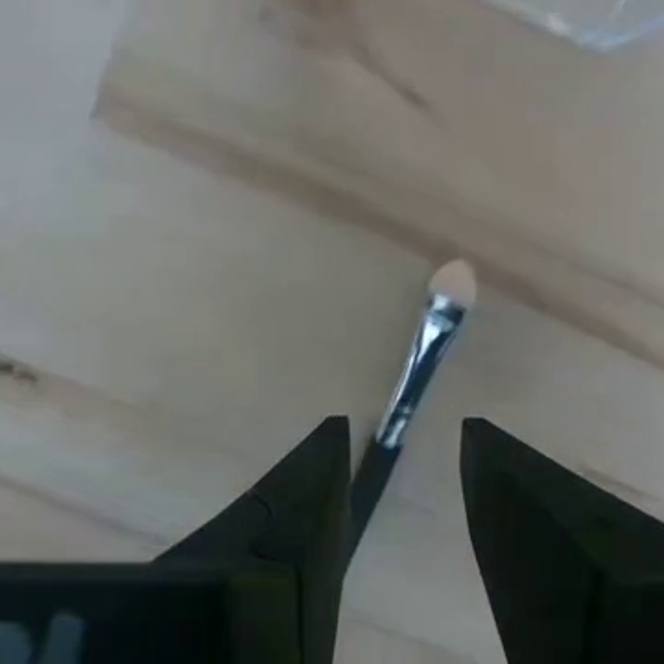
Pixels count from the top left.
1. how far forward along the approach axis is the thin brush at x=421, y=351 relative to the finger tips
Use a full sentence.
The gripper's remaining advance to be level with the thin brush at x=421, y=351 is 0.011 m.
